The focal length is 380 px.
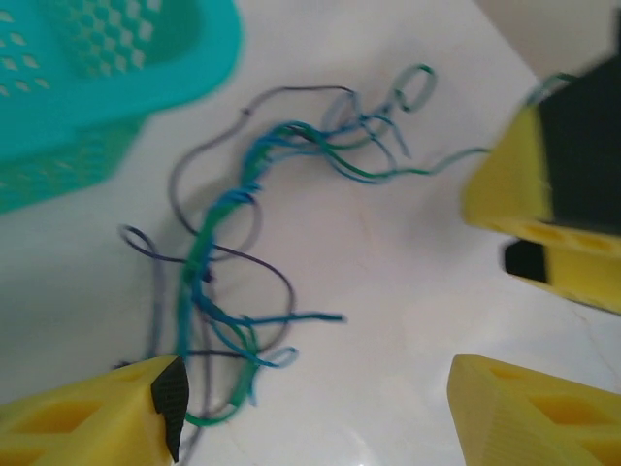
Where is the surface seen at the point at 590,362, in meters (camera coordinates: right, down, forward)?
(0.204, 0.095, 0.276)

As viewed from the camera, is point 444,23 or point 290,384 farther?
point 444,23

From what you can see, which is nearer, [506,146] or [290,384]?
[506,146]

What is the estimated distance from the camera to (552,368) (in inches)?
10.23

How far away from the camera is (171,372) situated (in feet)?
0.282

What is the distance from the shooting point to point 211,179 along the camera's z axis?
0.701ft

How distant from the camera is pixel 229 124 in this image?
23.2 centimetres

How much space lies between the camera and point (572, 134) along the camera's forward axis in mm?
98

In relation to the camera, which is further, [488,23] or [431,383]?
[488,23]

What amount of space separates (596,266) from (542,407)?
0.410 ft

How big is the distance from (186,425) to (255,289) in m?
0.069

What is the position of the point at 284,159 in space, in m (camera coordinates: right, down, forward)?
(-0.016, -0.045, 0.238)

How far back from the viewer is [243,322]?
18.9 centimetres

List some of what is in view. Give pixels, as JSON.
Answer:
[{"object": "cables", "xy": [231, 243]}]

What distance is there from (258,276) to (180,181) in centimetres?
6.7

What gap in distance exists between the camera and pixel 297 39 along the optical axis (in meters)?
0.284

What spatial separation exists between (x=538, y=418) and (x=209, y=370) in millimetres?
147

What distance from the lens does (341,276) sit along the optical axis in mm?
223
